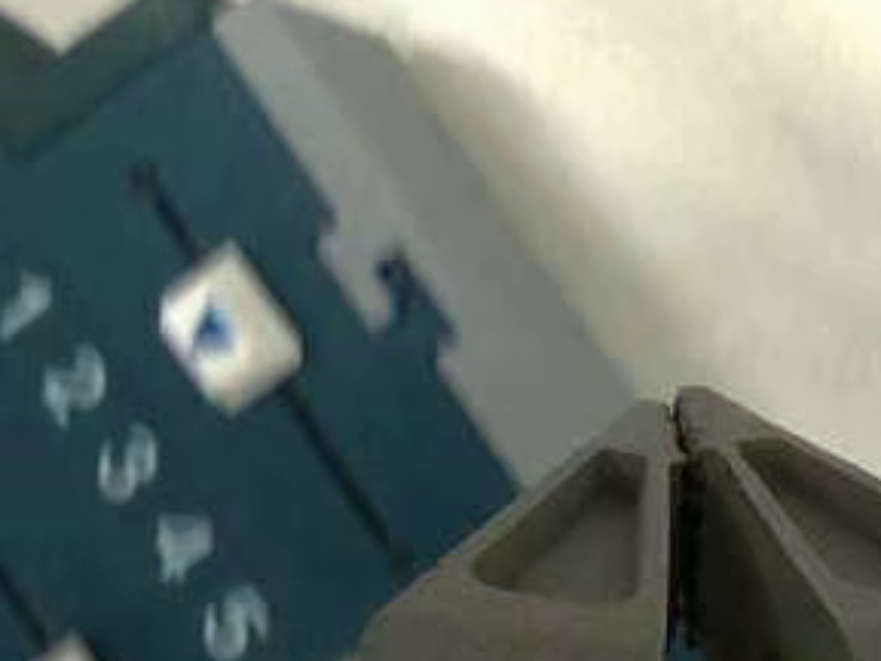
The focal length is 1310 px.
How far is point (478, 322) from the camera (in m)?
0.20
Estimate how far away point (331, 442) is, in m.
0.20
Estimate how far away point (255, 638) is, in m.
0.20
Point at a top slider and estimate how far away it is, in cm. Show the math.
Location: (234, 328)
Endpoints: (187, 273), (270, 391)
Apparent span = √((270 − 187)² + (391 − 273)²) = 144 px
Physical span ≈ 2.2 cm
Distance from the camera = focal length × physical span / apparent span = 1310 × 2.2 / 144 = 20.0 cm
